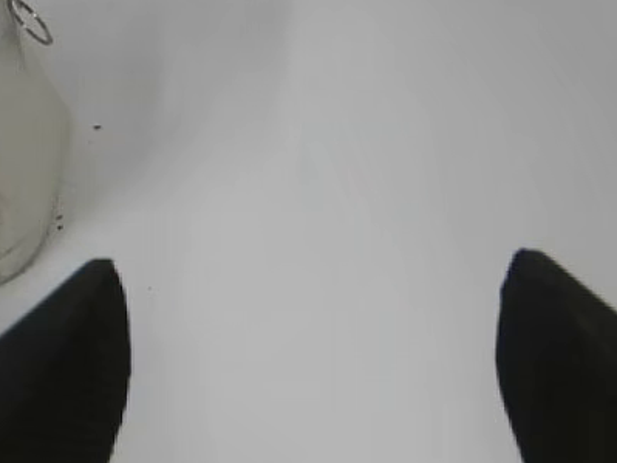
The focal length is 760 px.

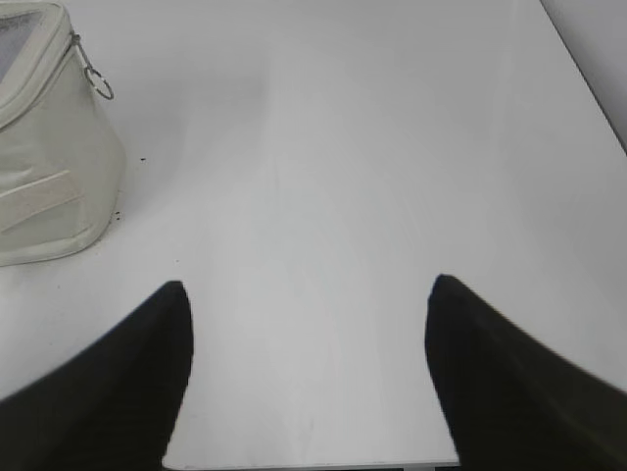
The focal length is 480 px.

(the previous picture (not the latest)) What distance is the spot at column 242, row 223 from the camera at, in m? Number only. 0.403
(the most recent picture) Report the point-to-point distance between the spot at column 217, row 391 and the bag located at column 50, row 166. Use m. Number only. 0.185
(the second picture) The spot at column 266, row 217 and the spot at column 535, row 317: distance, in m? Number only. 0.217
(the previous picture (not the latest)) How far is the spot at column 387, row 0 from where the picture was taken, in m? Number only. 0.478
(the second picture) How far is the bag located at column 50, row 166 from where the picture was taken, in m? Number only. 0.320
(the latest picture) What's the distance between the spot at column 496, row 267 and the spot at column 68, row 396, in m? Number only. 0.341
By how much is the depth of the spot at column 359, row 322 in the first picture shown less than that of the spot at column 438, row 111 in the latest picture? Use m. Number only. 0.101
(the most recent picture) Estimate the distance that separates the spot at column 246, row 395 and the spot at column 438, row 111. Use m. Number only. 0.315
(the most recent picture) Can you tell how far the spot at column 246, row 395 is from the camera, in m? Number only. 0.314
